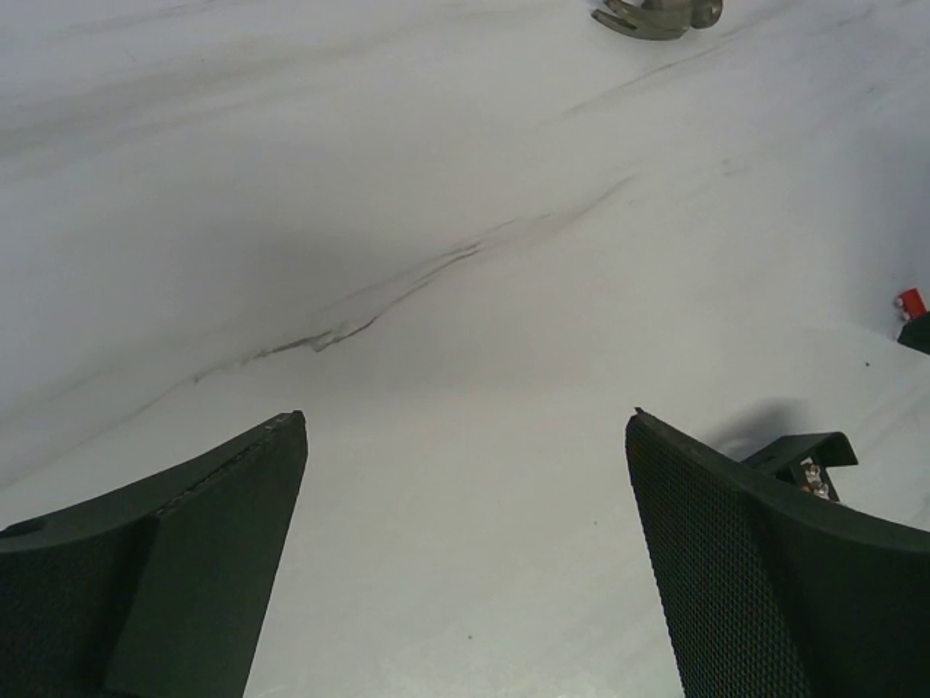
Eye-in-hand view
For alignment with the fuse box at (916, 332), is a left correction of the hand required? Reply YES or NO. NO
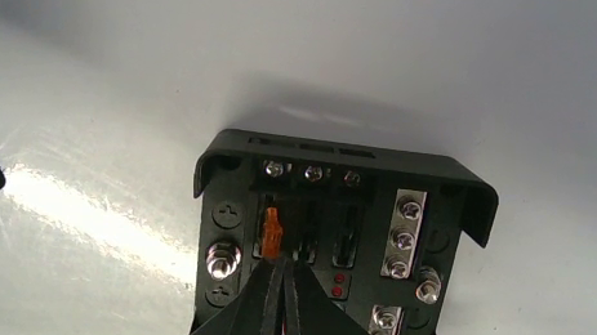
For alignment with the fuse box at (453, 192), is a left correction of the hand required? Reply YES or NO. NO
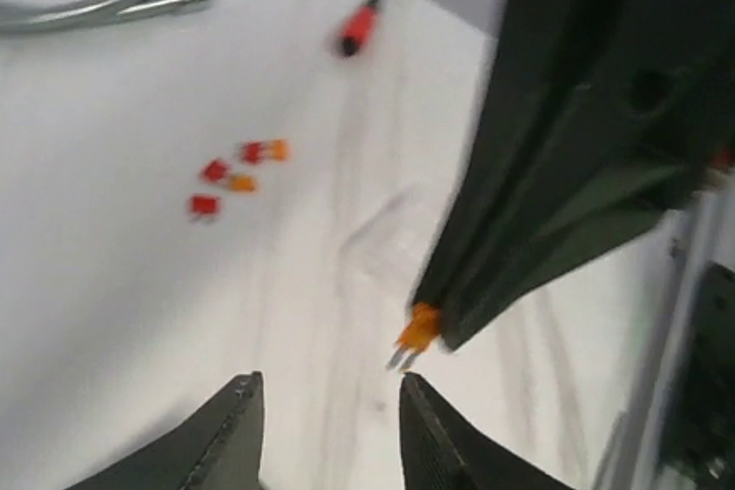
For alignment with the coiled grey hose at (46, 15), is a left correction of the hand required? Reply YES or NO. YES
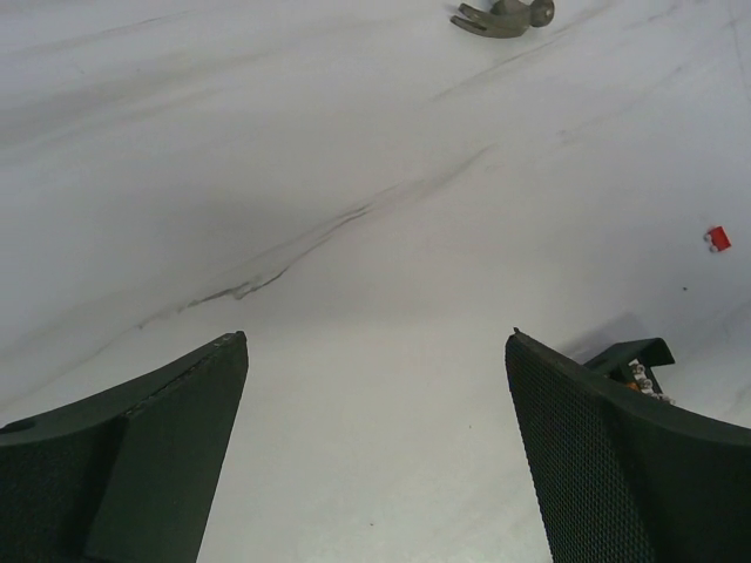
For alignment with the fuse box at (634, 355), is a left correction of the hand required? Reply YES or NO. NO
